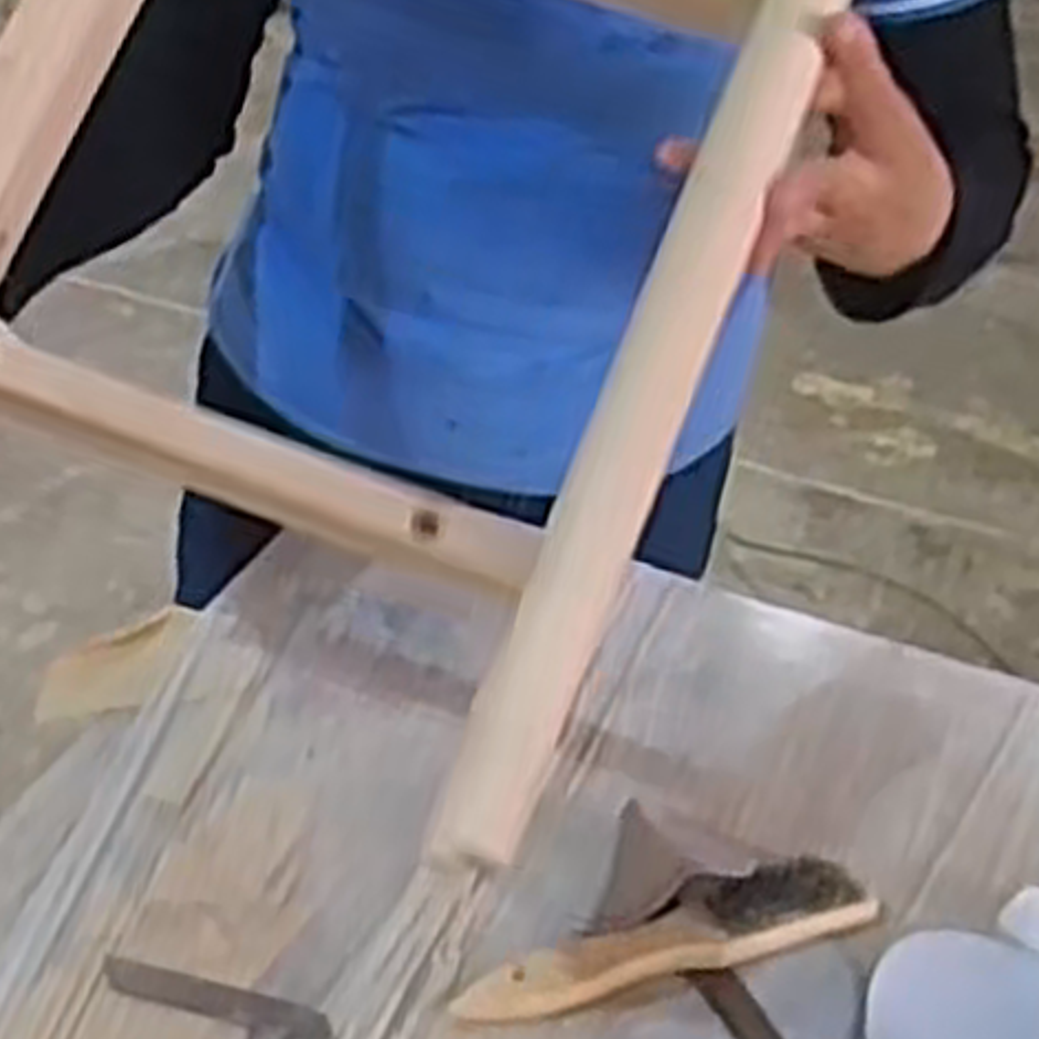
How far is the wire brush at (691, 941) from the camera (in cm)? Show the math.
Edges: (448, 1011), (876, 897)
Physical size across the line of sight ≈ 19.4 cm
Apparent size = √((876 − 448)² + (1011 − 897)²) = 443 px
Focal length ≈ 1750 px
Depth = focal length × physical size ÷ apparent size = 1750 × 19.4 ÷ 443 = 76.6 cm
